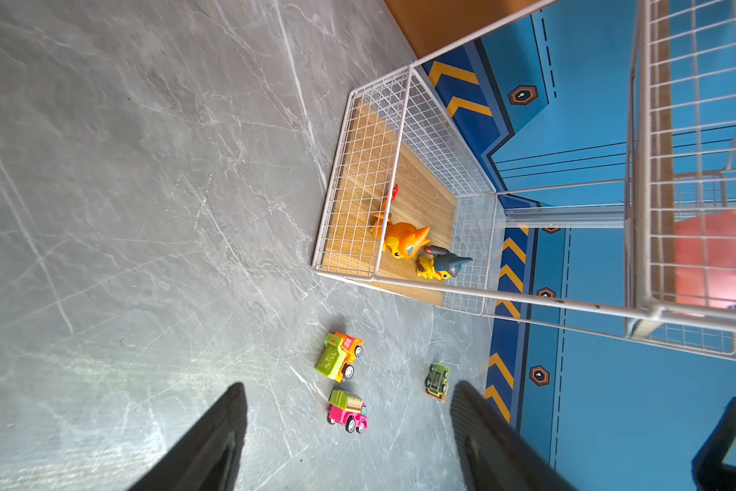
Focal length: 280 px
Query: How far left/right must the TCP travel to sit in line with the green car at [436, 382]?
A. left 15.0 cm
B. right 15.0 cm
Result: B.
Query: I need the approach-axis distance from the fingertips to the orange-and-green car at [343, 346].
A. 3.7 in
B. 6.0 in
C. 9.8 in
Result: B.
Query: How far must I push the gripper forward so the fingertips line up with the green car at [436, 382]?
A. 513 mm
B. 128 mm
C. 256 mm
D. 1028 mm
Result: C.
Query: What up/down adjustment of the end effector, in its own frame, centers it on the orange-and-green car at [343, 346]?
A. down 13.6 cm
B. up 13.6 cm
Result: A.
